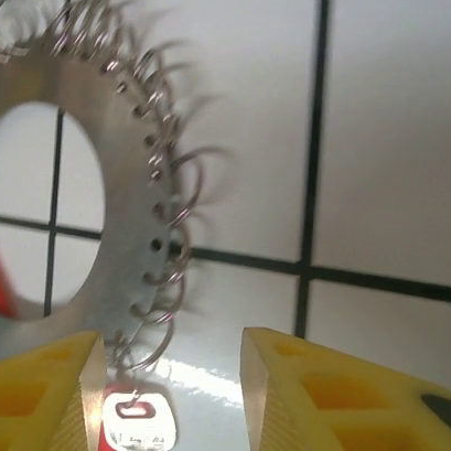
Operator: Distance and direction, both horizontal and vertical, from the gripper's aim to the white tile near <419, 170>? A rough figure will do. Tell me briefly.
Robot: Shift it 6 centimetres to the right and 3 centimetres up.
